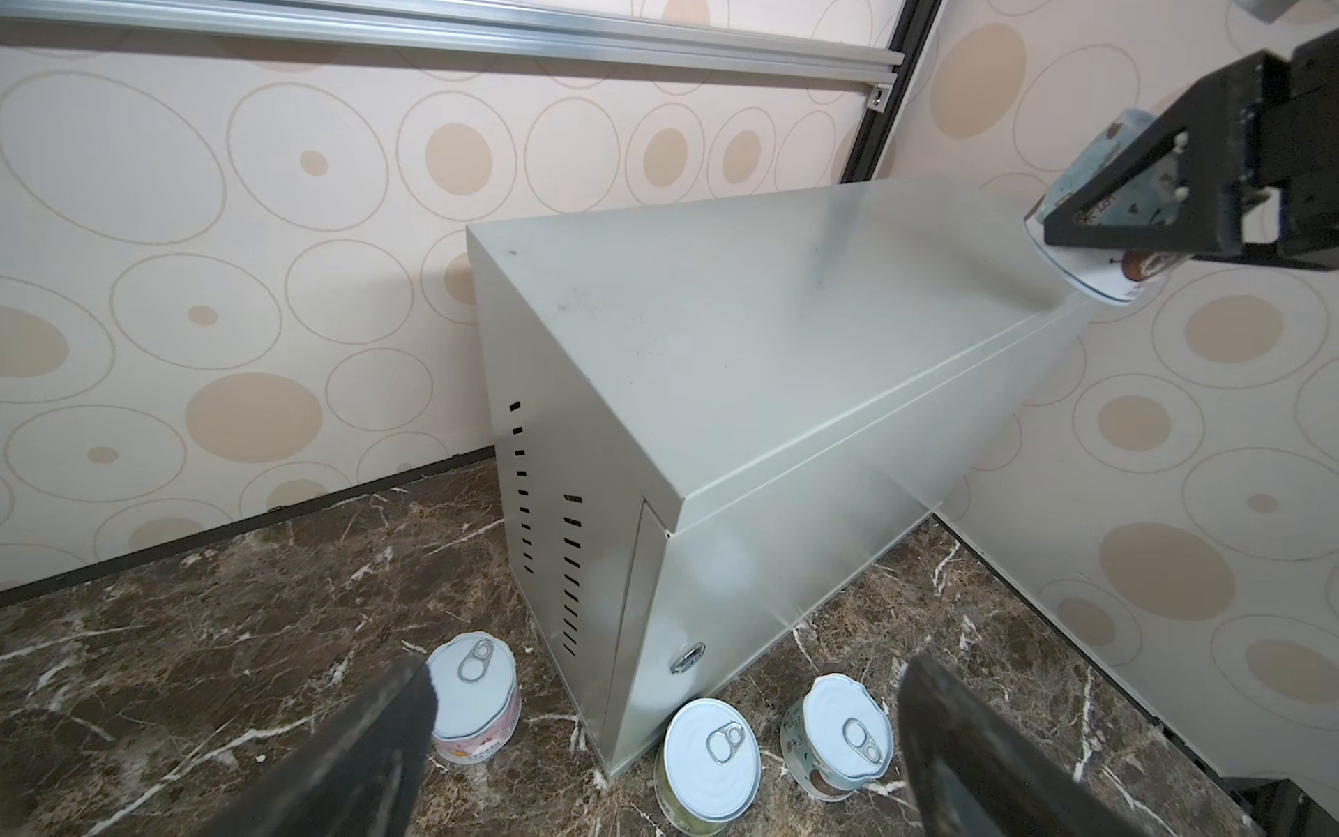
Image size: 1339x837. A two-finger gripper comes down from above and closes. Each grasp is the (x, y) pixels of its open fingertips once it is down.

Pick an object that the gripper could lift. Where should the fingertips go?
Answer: [[797, 686], [872, 798]]

